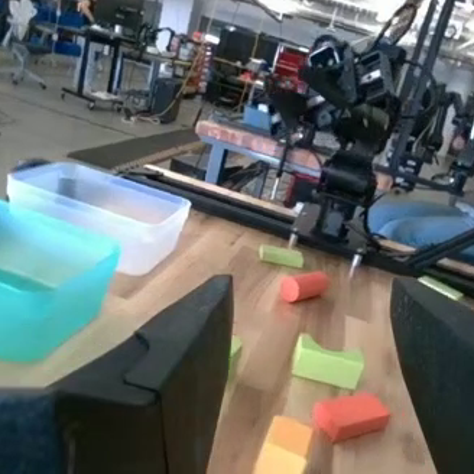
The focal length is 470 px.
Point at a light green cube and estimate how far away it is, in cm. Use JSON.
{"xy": [334, 367], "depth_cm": 42.5}
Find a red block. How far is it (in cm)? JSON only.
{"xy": [350, 416], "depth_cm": 37.3}
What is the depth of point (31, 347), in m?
0.34
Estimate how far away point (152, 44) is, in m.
4.55
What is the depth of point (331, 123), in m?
0.67
